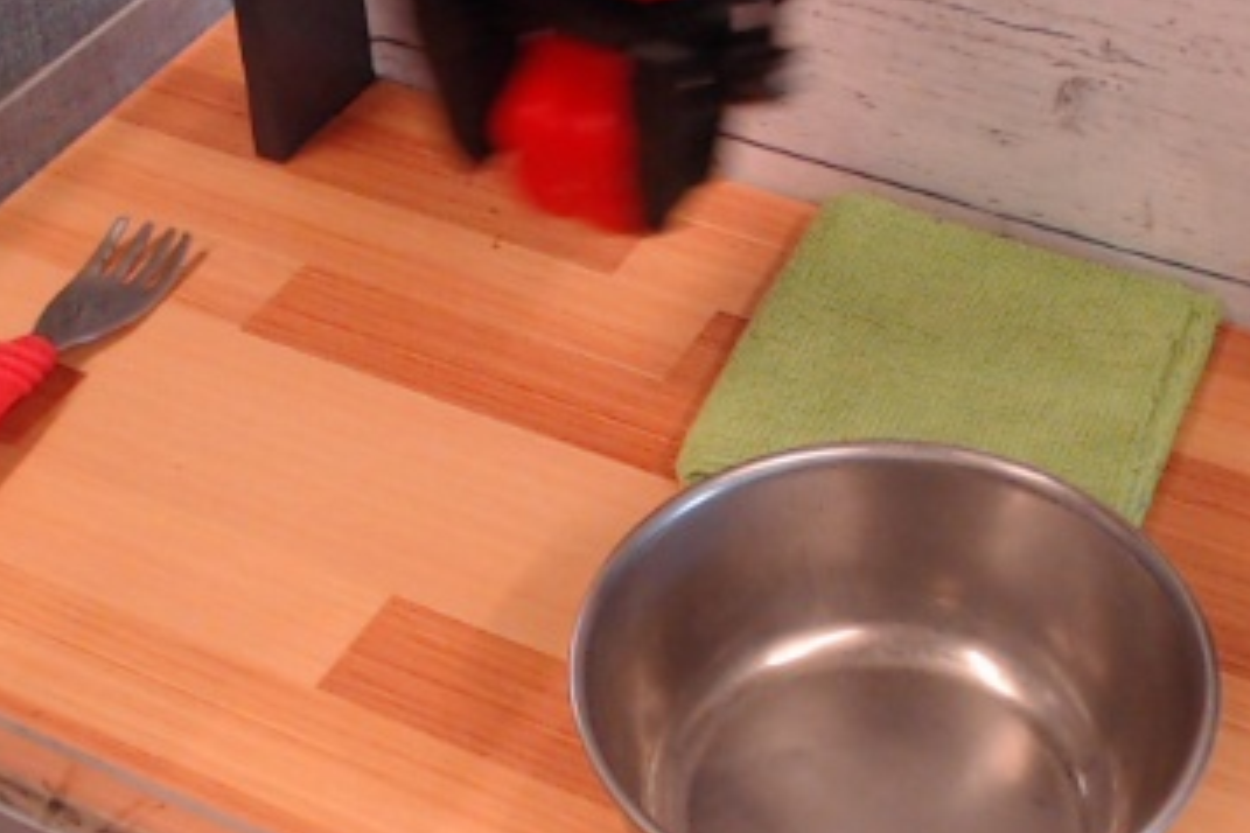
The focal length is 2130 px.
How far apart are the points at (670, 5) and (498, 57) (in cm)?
5.8
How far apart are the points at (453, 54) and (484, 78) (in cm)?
1.5
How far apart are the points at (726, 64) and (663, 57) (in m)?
0.01
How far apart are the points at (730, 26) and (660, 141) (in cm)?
2.8
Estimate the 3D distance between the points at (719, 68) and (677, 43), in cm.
1.1
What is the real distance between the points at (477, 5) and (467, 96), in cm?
2.1
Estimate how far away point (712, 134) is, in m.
0.47
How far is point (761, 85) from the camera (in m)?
0.43
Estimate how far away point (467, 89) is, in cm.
46.6
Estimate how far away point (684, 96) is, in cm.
43.4
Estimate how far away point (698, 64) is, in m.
0.43
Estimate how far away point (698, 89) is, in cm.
43.7
